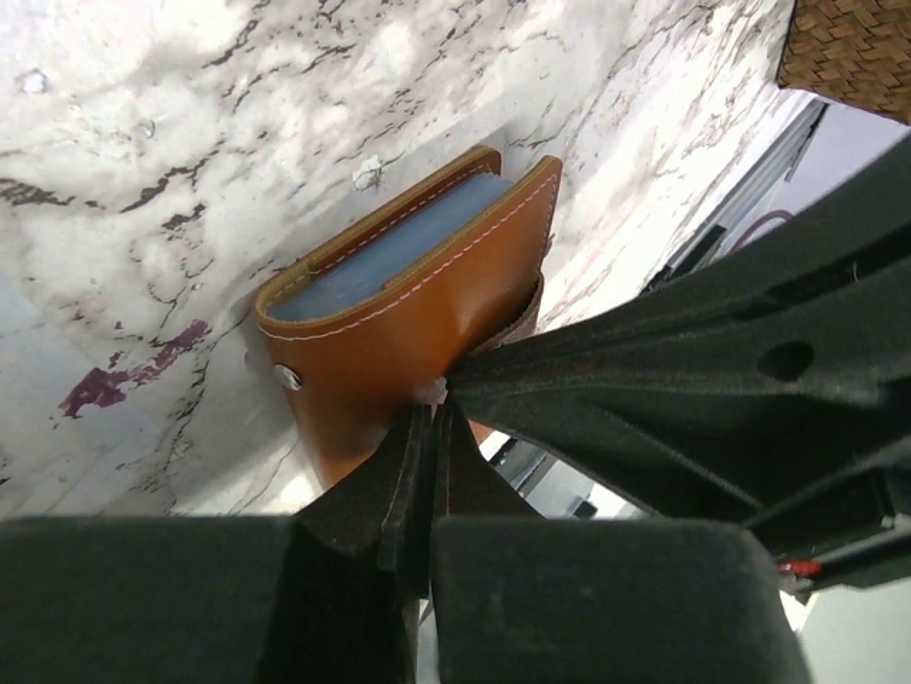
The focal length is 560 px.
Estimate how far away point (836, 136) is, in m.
0.562
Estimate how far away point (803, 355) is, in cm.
10.2
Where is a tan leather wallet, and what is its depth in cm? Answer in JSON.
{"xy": [356, 364], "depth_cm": 11.3}
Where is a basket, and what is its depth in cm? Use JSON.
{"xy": [849, 46], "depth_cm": 28.9}
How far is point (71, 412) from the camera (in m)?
0.088
